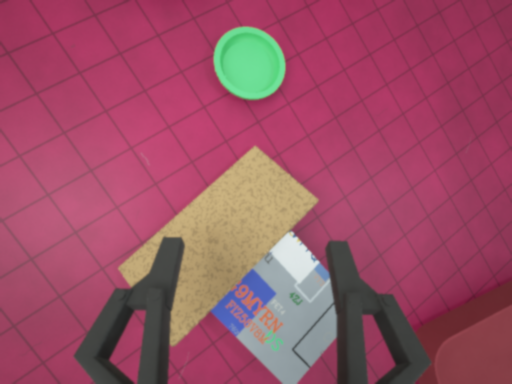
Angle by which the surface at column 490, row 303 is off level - 90 degrees
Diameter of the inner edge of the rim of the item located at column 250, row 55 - 5 cm
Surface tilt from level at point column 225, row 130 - 0 degrees
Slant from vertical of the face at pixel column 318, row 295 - 90 degrees
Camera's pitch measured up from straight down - 13 degrees
